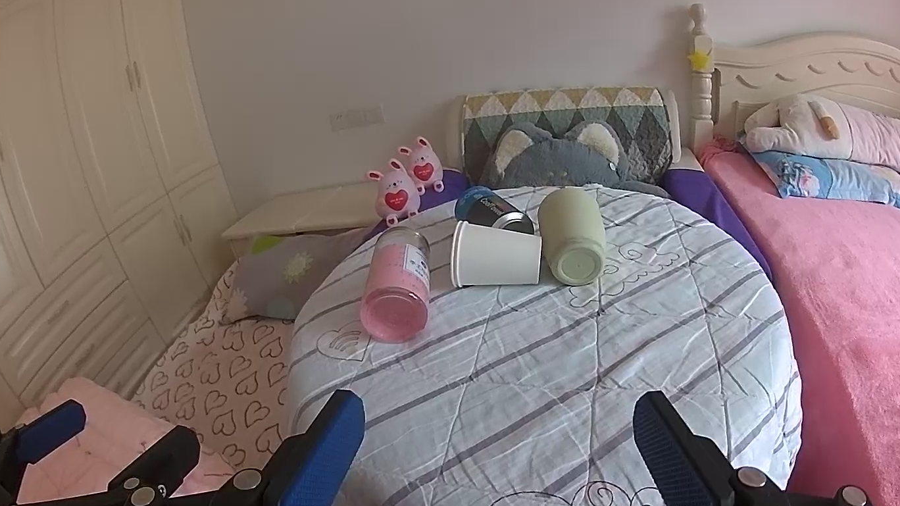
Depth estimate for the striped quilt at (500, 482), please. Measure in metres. Around 0.257 m.
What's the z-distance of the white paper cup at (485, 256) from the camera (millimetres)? Around 419 mm.
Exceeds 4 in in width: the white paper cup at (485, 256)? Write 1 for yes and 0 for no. 0
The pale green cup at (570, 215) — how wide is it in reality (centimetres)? My estimate is 6.7 cm.
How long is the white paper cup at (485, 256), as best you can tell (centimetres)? Best guess, 9.2 cm.
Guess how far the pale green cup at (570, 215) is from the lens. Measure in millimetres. Its depth is about 432 mm.
